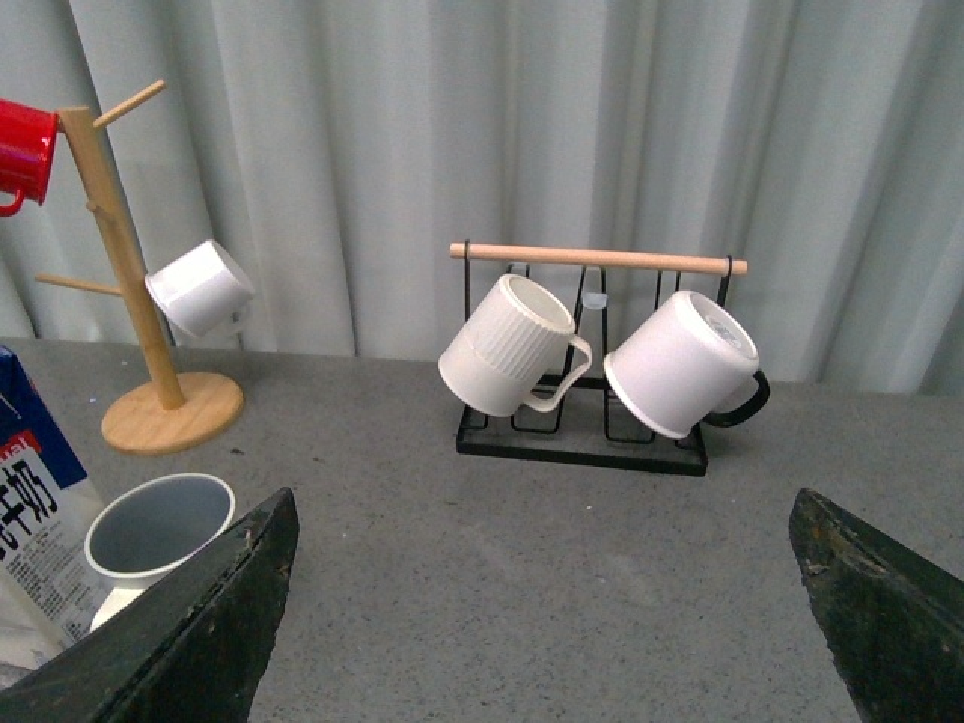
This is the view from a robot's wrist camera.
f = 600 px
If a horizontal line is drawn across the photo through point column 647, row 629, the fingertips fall above it.
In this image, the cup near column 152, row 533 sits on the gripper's left.
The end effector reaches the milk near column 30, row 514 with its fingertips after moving 10.0 in left, 6.3 in down and 6.4 in forward.
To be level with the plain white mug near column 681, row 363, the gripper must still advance 12.4 in.
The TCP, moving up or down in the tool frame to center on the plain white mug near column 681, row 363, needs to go 6.0 in down.
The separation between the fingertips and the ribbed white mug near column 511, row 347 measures 14.7 in.
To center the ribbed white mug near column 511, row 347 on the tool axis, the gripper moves 0.5 in right and 6.0 in down.
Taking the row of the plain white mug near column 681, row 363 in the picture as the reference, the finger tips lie below it.
